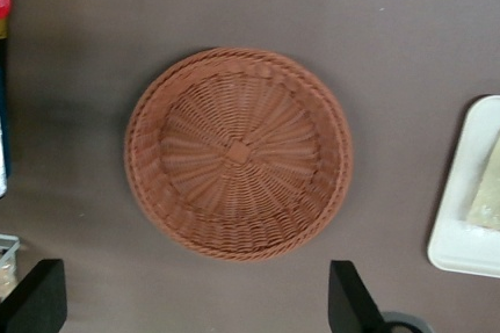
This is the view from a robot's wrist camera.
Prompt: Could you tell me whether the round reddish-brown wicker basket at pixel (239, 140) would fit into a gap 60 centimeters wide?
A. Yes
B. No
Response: A

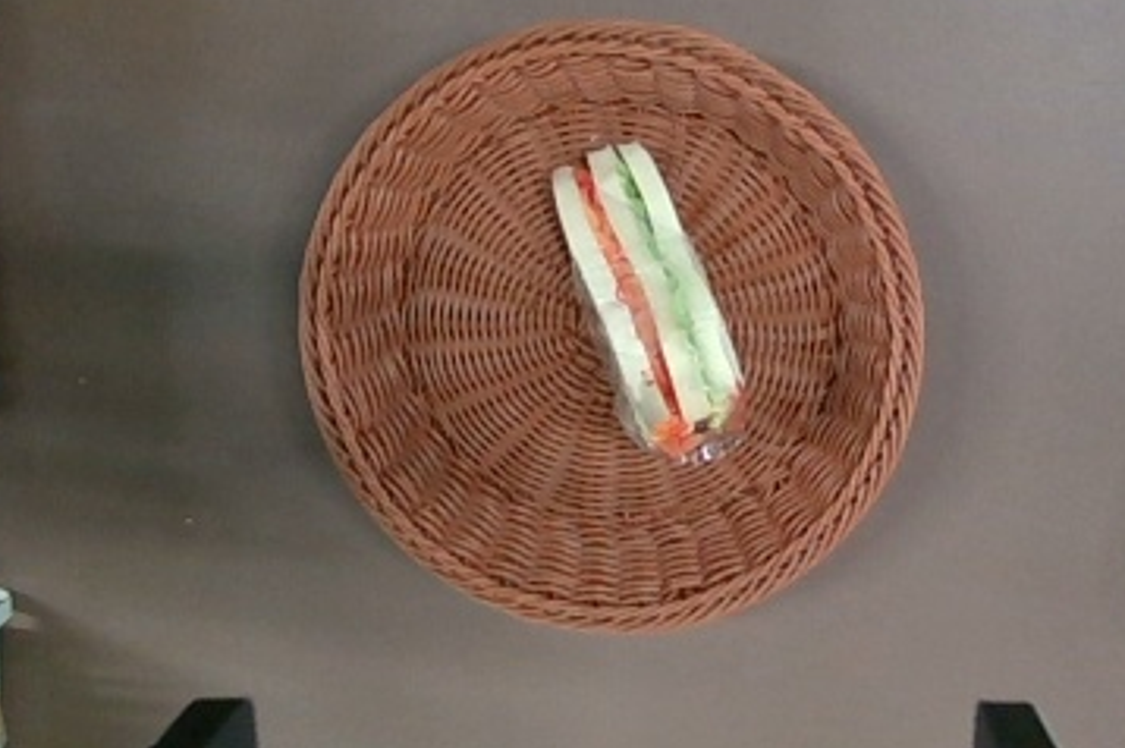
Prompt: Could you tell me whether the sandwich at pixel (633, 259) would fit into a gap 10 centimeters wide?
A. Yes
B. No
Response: A

